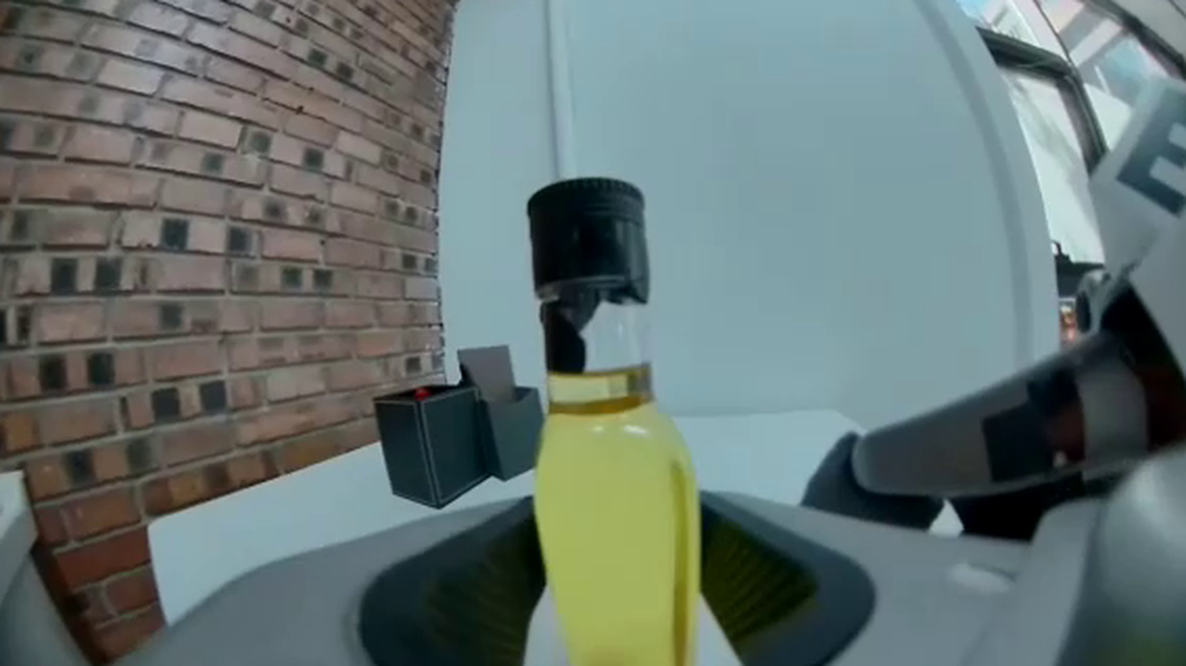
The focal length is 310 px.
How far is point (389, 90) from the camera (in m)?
0.543
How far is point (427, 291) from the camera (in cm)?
69.6
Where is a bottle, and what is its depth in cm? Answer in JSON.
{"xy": [617, 489], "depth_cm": 8.0}
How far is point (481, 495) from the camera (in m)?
0.306
